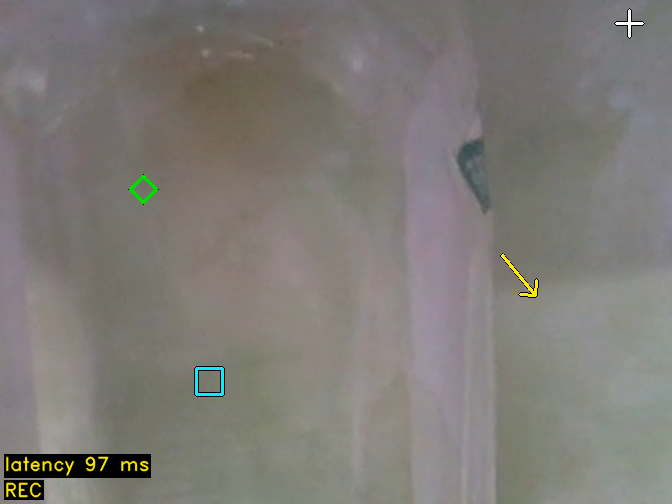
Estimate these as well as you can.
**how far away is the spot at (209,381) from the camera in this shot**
130 mm

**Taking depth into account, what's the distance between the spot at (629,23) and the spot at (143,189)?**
79 mm

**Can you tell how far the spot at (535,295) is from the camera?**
133 mm

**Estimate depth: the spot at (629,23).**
126 mm

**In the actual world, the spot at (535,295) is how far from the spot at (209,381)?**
56 mm

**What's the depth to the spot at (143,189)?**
122 mm

